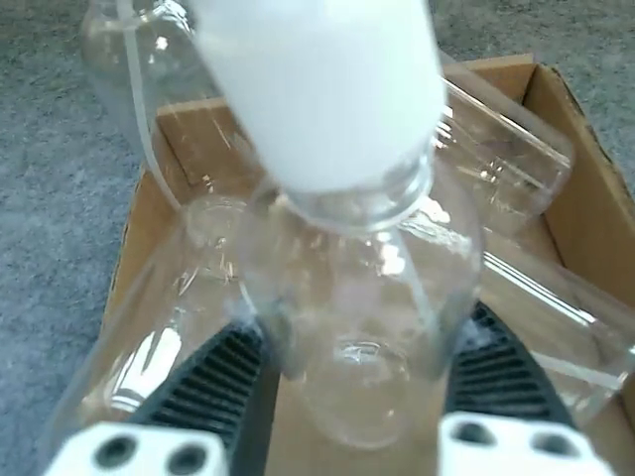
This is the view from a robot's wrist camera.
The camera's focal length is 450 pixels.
(1) From the camera, how far is pixel x=568, y=422?
1: 13 centimeters 2: 8 centimeters 3: 3 centimeters 4: 4 centimeters
Solution: 2
(2) How far away from the viewer does pixel x=130, y=231 sit?
1: 7 centimeters 2: 15 centimeters
Solution: 2
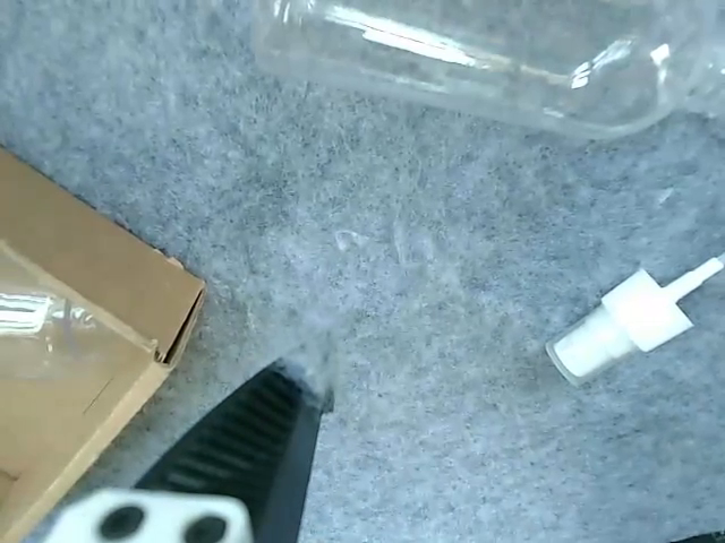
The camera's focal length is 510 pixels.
(3) From the camera, how far is pixel x=437, y=158?
1: 15 centimeters 2: 27 centimeters 3: 8 centimeters
Solution: 1
(4) How far away from the viewer does pixel x=206, y=302 sit?
1: 36 centimeters 2: 51 centimeters 3: 18 centimeters 4: 25 centimeters
Solution: 3
